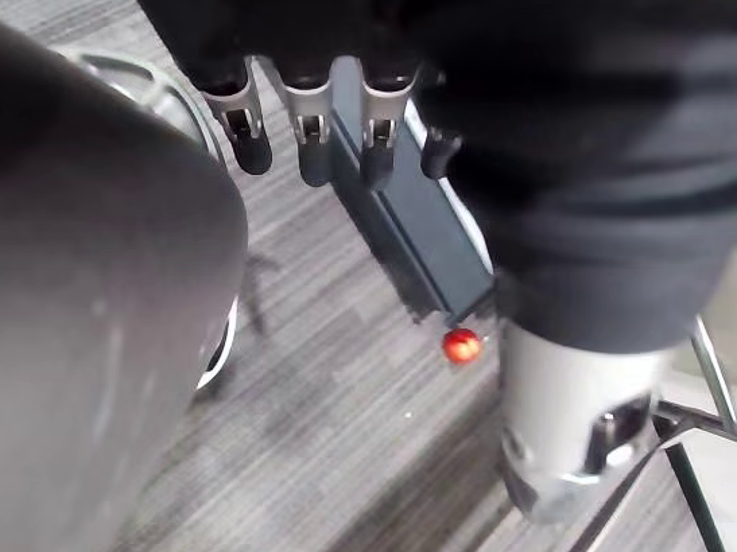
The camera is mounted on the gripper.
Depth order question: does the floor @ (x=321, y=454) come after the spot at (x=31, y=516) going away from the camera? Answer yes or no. Yes.
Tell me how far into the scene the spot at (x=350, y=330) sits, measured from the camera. ~67.7 cm.
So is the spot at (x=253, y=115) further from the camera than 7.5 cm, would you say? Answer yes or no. Yes.
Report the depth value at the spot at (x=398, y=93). ~12.5 cm.
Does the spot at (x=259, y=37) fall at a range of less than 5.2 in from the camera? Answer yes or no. Yes.
